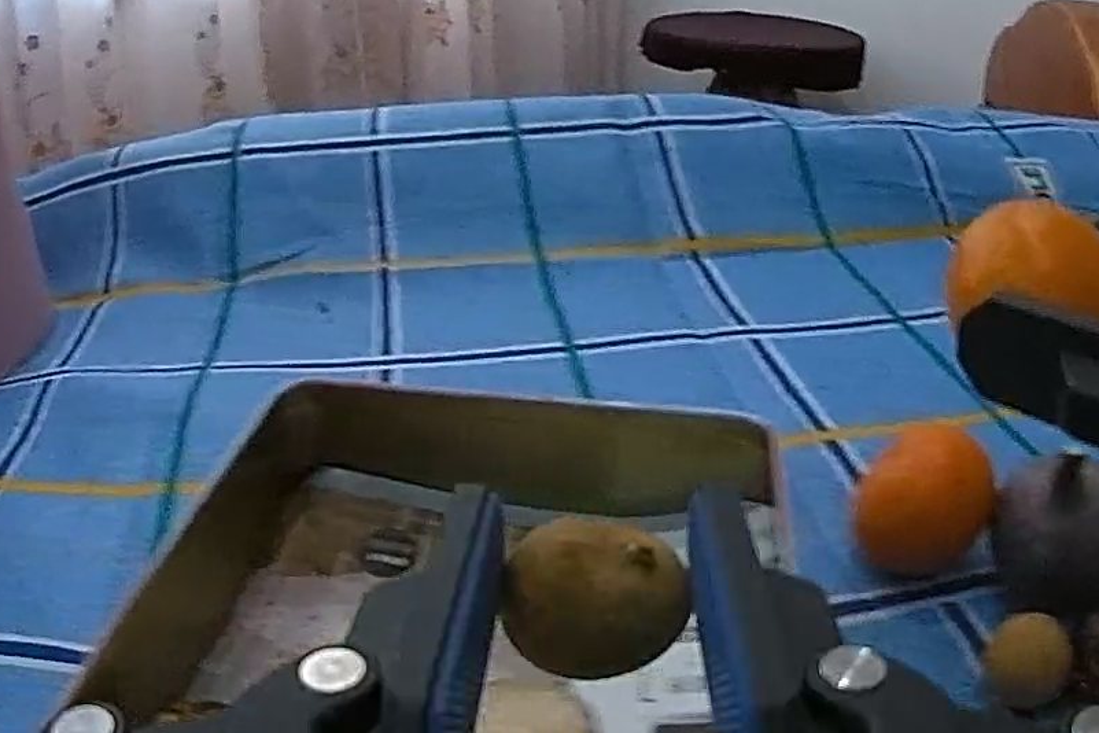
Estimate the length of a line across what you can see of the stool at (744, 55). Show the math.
Actual span ≈ 58.3 cm
Edge pixels: (640, 41), (863, 71)
Span in pixels = √((863 - 640)² + (71 - 41)²) = 225 px
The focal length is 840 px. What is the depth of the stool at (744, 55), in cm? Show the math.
Depth = focal length × actual span / span in pixels = 840 × 58.3 / 225 = 217.7 cm
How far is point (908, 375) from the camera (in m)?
0.333
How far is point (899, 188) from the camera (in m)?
0.453
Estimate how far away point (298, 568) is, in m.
0.230
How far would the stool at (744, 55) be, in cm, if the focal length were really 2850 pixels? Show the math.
Depth = focal length × actual span / span in pixels = 2850 × 58.3 / 225 = 738.5 cm
